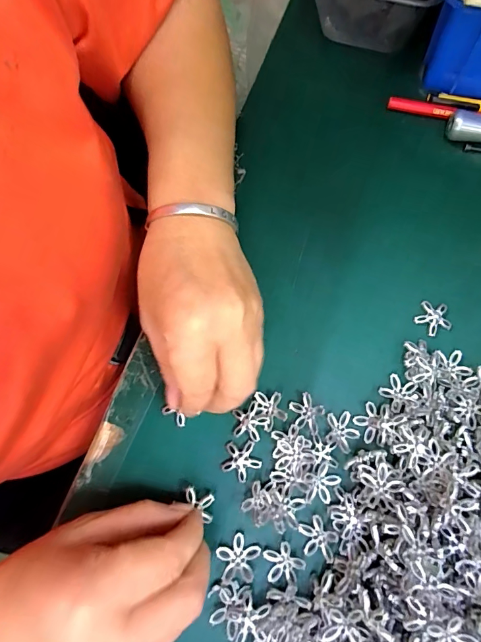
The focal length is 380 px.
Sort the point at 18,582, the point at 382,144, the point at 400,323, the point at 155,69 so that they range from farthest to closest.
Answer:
the point at 382,144, the point at 400,323, the point at 155,69, the point at 18,582

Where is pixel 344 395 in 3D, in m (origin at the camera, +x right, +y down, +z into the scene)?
(0.073, 0.050, 0.255)

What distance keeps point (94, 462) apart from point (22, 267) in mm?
139

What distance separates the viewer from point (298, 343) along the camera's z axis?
0.271 m

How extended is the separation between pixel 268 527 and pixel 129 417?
0.383ft

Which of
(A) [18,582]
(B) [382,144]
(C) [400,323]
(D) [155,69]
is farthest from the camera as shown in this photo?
(B) [382,144]

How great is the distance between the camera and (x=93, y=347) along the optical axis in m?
0.268

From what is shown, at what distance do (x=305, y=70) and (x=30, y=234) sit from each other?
0.254 m

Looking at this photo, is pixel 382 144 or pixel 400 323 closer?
pixel 400 323

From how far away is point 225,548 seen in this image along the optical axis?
24.6 centimetres

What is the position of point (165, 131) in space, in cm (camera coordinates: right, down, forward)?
(-4.3, -11.4, 22.7)

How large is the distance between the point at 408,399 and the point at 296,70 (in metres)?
0.279

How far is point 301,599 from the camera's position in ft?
0.765

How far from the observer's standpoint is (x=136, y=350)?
0.924 ft

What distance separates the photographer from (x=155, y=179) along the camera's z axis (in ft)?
0.731

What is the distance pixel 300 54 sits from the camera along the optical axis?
30.5cm

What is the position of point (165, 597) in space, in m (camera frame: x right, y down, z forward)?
(-0.033, 0.129, 0.192)

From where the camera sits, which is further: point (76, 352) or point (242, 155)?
point (242, 155)

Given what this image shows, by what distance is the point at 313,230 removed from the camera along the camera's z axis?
28.8 centimetres

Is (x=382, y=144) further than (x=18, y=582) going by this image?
Yes

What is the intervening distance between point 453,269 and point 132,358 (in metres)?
0.245

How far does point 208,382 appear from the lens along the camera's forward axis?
0.682 feet

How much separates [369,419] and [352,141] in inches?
8.59
